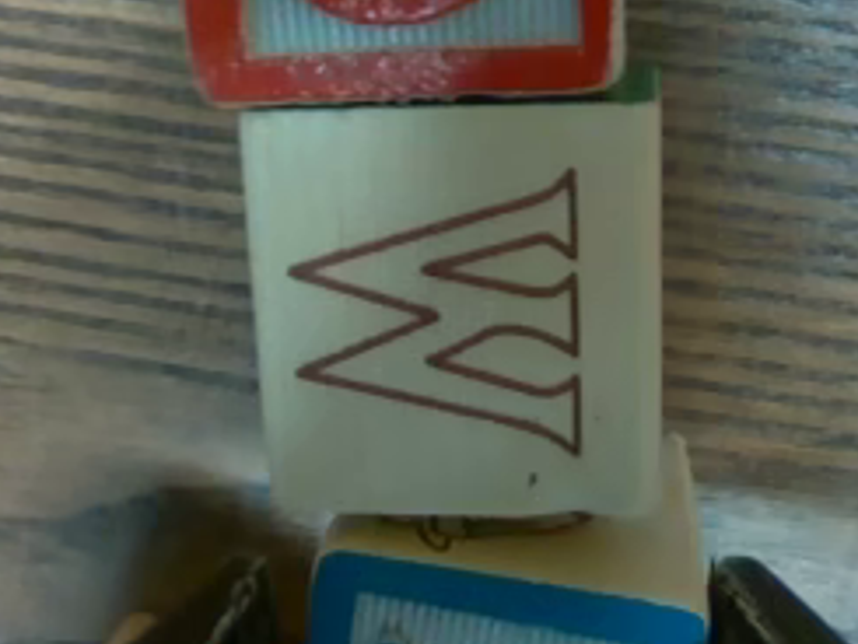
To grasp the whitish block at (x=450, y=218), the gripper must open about 2.8 cm.
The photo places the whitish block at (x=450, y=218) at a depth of 7.9 cm.
